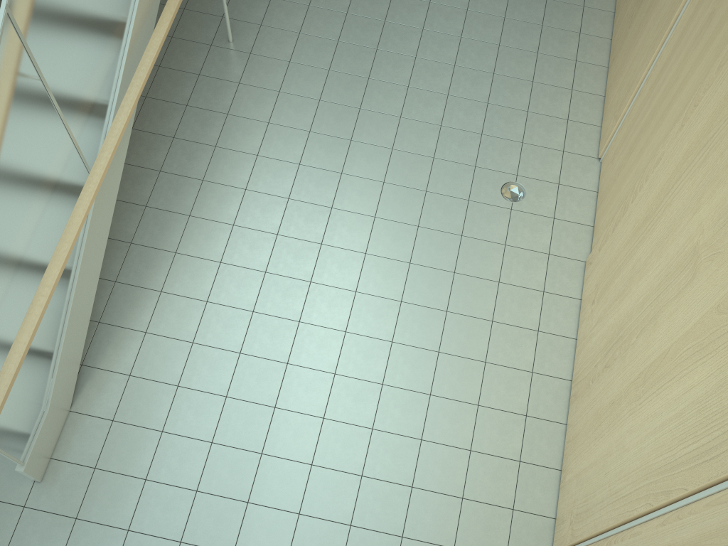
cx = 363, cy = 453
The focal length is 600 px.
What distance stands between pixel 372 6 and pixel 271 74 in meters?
1.14

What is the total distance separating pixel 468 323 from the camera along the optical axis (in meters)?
4.16

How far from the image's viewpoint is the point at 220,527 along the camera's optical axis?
3.65 meters

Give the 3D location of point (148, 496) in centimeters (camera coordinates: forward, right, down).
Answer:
(368, -131, 26)

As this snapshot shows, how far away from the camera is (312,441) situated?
3846 millimetres

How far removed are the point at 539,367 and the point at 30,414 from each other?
10.4ft

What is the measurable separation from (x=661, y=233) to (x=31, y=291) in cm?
330

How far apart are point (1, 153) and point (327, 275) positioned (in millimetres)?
2030

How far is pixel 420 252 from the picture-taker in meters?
4.33

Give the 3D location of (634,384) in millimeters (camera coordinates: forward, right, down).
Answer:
(3005, 1346, -346)

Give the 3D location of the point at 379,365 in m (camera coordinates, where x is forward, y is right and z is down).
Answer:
(4.03, 0.11, -0.59)

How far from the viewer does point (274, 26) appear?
16.2 ft

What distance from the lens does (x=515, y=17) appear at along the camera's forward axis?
510cm

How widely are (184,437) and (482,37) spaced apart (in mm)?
4141

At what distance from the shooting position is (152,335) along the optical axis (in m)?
4.02

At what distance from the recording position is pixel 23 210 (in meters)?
3.01

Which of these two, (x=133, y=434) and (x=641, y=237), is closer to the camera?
(x=641, y=237)

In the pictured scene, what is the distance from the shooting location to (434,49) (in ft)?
16.2

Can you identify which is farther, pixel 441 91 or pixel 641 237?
pixel 441 91

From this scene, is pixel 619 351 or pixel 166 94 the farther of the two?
pixel 166 94

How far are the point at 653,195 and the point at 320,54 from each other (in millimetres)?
3062

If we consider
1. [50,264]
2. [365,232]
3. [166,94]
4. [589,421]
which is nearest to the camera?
[50,264]

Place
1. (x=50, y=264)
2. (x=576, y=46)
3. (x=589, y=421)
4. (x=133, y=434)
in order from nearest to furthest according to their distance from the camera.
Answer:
(x=50, y=264)
(x=589, y=421)
(x=133, y=434)
(x=576, y=46)
